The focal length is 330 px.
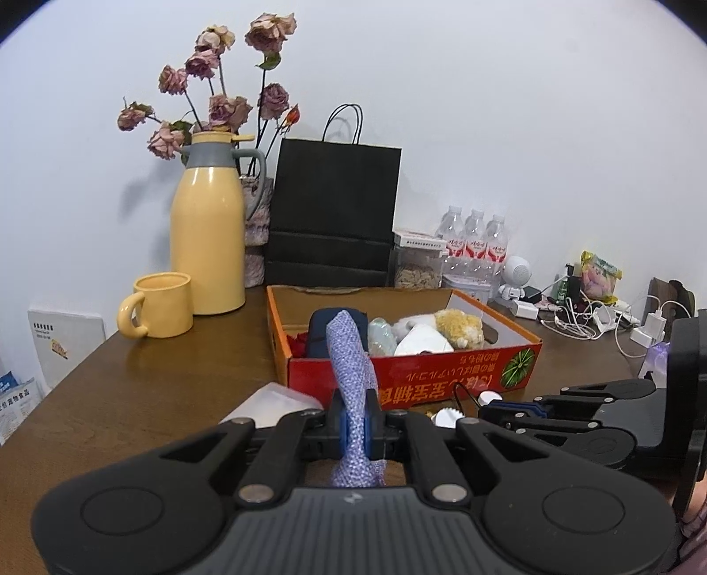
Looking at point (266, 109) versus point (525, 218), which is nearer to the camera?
point (266, 109)

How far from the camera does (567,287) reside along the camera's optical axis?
79.4cm

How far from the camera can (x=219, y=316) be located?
526 millimetres

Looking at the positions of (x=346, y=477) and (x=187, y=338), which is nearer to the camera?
(x=346, y=477)

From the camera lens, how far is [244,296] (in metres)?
0.590

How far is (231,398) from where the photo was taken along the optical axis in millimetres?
326

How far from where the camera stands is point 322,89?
2.064 feet

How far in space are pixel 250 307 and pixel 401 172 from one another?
0.464 m

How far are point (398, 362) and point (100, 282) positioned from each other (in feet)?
2.992

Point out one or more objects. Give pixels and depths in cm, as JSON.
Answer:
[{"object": "purple woven pouch", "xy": [347, 350], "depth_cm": 13.8}, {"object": "yellow jug", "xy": [208, 239], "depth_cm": 48.1}, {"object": "yellow mug", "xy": [161, 305], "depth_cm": 41.0}, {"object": "black paper bag", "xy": [332, 212], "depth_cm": 64.0}, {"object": "red cardboard box", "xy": [411, 376], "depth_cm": 32.2}]

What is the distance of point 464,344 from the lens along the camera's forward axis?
1.356ft

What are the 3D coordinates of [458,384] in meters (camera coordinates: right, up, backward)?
(0.117, -0.072, -0.352)

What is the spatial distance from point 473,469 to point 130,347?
1.529 feet

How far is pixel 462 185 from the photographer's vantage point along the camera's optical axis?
734mm

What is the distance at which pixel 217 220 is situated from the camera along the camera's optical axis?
1.570 ft

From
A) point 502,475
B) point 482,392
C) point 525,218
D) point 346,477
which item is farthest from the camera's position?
point 525,218

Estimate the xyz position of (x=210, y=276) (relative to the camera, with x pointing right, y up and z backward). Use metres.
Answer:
(-0.235, 0.071, -0.500)

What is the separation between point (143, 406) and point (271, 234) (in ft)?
1.483
